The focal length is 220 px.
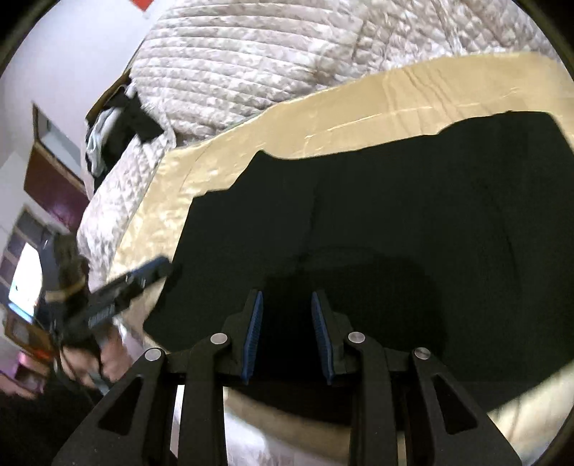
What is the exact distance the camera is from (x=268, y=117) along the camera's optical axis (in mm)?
389

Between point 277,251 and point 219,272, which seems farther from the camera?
point 219,272

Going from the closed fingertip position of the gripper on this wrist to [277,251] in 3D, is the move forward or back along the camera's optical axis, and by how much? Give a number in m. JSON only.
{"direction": "forward", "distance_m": 0.033}

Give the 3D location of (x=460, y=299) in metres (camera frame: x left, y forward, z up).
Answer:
(-0.087, 0.081, -0.029)

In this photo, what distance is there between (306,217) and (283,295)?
59mm

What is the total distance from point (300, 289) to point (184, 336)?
0.386ft

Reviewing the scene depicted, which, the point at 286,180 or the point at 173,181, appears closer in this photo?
the point at 286,180

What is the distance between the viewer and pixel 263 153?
24.0 centimetres

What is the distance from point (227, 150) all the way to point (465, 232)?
437 mm

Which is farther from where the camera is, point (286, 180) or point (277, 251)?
point (286, 180)

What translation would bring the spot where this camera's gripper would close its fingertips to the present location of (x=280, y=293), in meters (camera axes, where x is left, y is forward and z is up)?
(0.004, 0.014, 0.001)

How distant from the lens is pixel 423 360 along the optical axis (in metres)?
0.059

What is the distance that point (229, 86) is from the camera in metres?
0.418

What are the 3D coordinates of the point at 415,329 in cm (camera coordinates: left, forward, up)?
(-6.5, 8.9, -4.5)

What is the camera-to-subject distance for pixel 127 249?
42.0 cm

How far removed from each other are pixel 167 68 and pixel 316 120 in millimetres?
512

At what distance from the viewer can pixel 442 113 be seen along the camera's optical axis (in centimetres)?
14.9

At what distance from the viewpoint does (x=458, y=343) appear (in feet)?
0.235

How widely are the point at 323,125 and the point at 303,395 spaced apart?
28.4cm

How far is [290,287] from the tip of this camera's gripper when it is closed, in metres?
0.014

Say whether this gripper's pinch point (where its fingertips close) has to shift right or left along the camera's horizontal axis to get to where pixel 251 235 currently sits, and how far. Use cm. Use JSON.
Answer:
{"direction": "left", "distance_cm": 3.0}

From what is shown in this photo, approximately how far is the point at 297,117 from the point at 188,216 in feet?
0.750

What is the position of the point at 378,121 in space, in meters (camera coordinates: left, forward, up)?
(-0.100, 0.196, 0.127)

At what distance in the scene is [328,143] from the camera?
22.4 centimetres

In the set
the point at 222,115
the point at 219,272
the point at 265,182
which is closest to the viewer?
the point at 219,272

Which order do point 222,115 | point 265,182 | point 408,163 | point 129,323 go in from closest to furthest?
1. point 408,163
2. point 265,182
3. point 129,323
4. point 222,115

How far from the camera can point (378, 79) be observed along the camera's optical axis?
0.254 m
